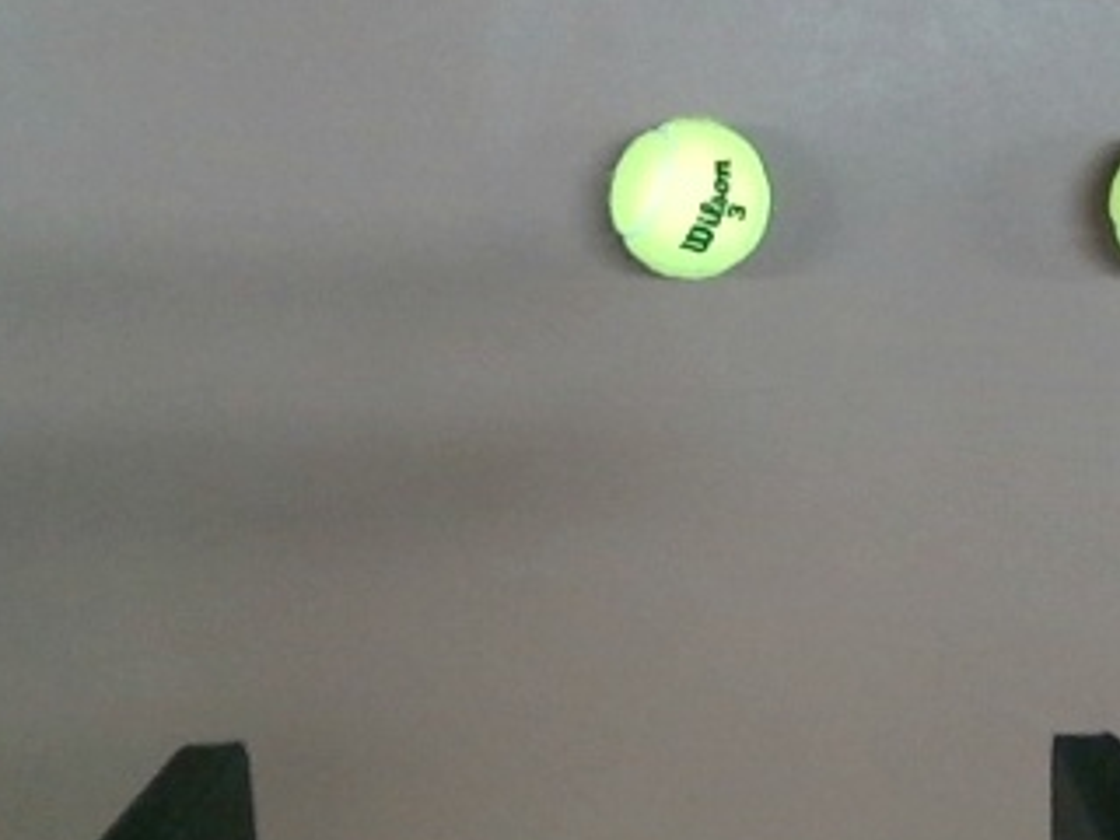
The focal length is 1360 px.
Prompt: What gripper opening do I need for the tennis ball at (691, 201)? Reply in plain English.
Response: The true width of the tennis ball at (691, 201) is 6.5 cm.

